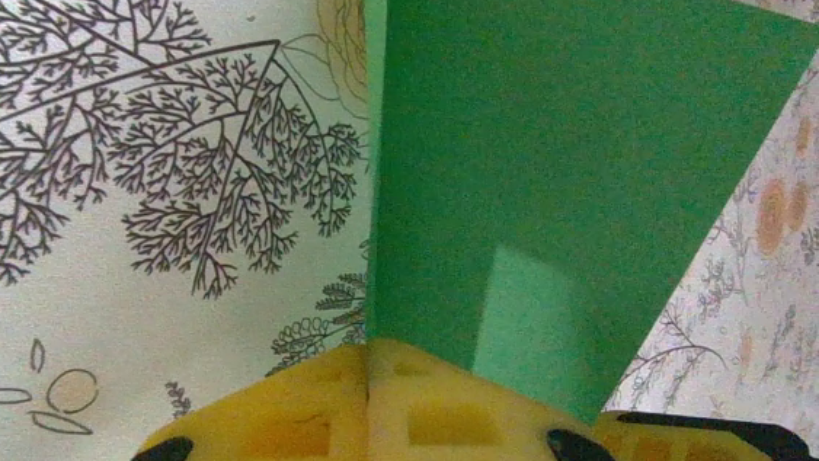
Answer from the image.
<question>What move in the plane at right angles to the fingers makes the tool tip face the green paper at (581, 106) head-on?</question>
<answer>You'd go 1.6 in to the right and 1.3 in up.</answer>
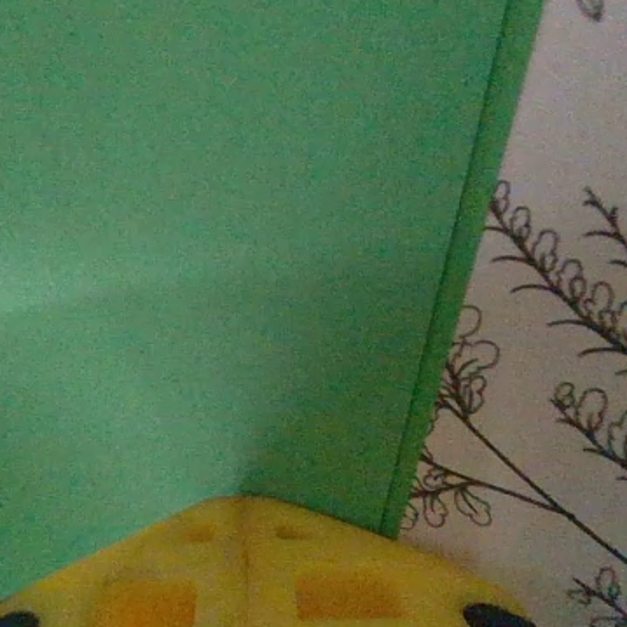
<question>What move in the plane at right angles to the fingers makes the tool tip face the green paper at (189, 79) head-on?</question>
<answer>You'd go 0.3 in to the left and 2.3 in up.</answer>
